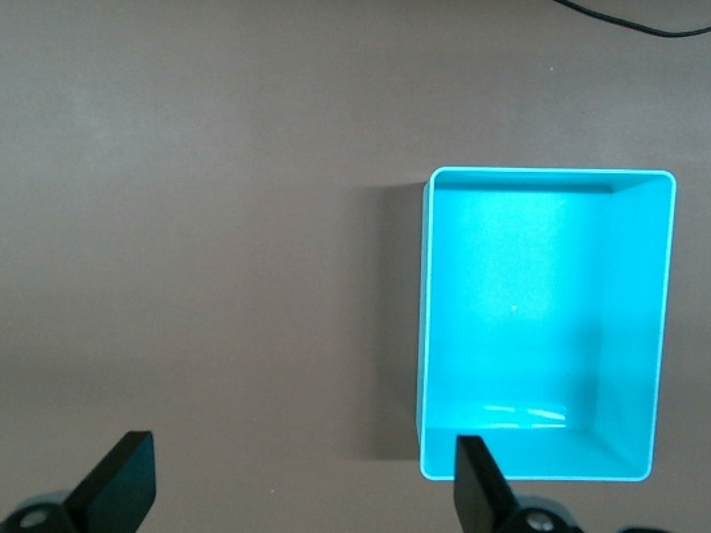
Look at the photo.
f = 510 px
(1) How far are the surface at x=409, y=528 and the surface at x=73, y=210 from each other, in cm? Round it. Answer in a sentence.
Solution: Measured point to point, the surface at x=409, y=528 and the surface at x=73, y=210 are 57 cm apart.
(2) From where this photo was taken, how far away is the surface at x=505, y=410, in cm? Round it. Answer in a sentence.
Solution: Looking through the camera, the surface at x=505, y=410 is about 64 cm away.
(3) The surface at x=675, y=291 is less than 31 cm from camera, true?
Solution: No.
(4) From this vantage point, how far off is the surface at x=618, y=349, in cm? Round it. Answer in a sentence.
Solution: The surface at x=618, y=349 lies at roughly 59 cm from the camera.
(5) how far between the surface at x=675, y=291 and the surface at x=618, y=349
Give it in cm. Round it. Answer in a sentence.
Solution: The Euclidean distance from the surface at x=675, y=291 to the surface at x=618, y=349 measures 11 cm.
